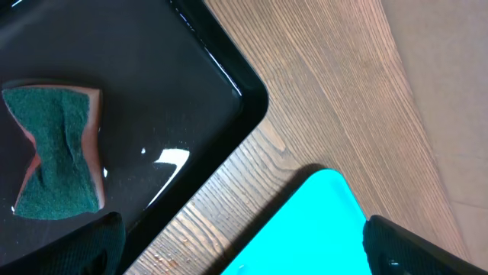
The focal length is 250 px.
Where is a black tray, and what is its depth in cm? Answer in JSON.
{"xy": [148, 50], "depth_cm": 20.9}
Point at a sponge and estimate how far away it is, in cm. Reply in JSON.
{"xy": [55, 111], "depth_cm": 16.1}
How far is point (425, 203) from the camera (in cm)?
48.1
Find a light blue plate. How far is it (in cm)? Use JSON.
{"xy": [307, 243], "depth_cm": 33.3}
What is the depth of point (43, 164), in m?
0.162
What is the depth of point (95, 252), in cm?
7.7
